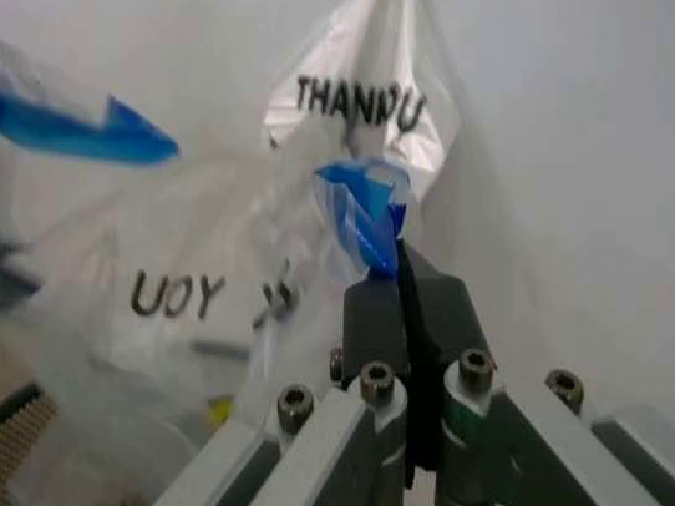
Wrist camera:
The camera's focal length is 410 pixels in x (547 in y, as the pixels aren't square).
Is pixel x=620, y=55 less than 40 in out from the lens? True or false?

True.

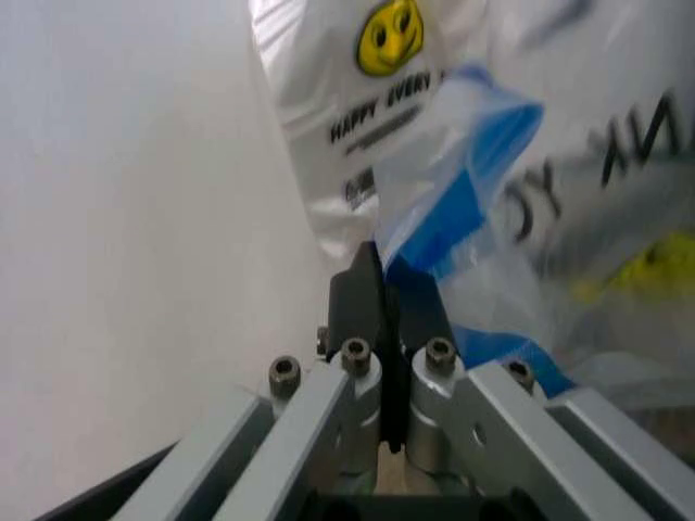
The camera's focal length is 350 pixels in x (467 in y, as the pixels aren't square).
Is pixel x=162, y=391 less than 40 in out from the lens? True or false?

True.

